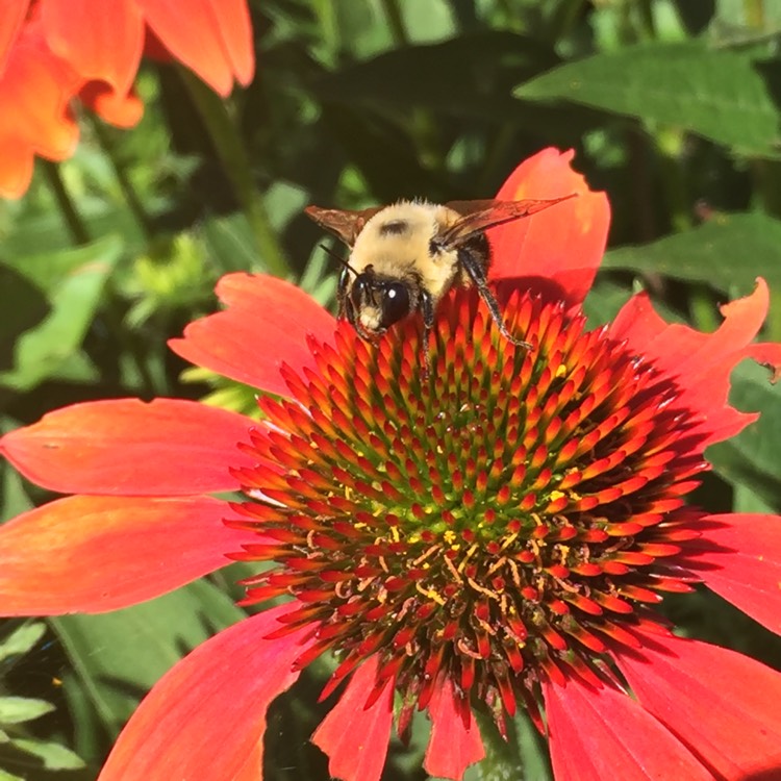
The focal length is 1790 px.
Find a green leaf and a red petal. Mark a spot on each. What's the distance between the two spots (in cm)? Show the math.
Green leaf: at (444, 75), depth ~ 18.7 cm
Red petal: at (256, 332), depth ~ 15.3 cm
Offset across the image ~ 3.3 cm
Depth offset = 18.7 - 15.3 = 3.4 cm
Straight-line distance = sqrt(offset across the image**2 + depth offset**2) = sqrt(3.3**2 + 3.4**2) = 4.7 cm
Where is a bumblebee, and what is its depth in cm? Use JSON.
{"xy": [418, 257], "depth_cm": 14.6}
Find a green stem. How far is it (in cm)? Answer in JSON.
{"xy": [237, 170], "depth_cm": 17.8}
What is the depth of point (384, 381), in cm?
14.1
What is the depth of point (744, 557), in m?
0.134
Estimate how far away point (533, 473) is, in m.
0.135
